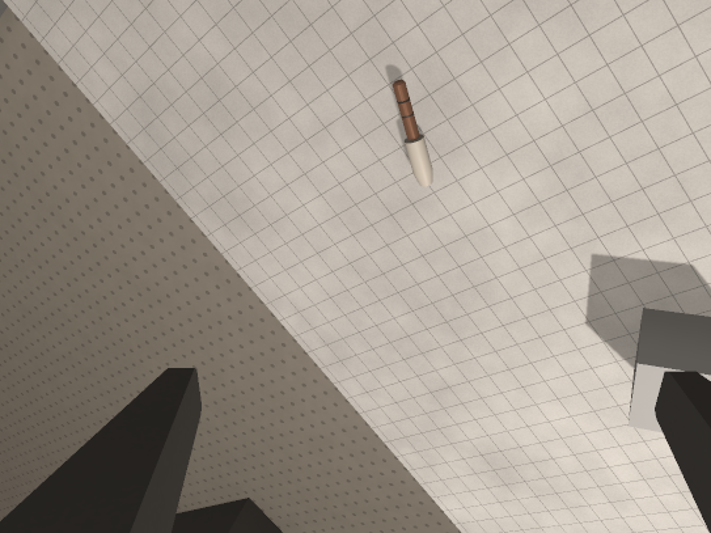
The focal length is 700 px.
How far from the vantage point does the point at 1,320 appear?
2.120 metres

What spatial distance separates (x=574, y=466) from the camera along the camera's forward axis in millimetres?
449

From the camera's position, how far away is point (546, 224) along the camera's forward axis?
14.02 inches

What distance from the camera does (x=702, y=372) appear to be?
1.058ft

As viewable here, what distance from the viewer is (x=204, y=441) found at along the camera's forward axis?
208.7cm

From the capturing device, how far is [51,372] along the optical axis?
2.190 m

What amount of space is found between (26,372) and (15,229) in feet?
2.064

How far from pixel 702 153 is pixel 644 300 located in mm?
84

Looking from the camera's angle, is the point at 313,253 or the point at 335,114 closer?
the point at 335,114

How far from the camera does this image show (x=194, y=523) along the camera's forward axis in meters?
2.270

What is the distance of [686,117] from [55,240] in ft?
5.738

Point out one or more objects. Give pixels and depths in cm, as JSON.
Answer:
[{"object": "block", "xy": [681, 352], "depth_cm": 33.4}, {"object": "plug", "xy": [414, 136], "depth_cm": 34.6}]

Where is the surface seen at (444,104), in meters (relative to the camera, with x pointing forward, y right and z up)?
(0.339, 0.043, 0.078)

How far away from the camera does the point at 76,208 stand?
5.548 feet

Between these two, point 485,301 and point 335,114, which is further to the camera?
point 485,301

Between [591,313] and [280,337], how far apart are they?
135.0cm

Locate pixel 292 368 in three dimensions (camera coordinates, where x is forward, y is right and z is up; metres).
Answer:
(1.736, -0.156, -0.253)

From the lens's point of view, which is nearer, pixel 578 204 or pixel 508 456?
pixel 578 204
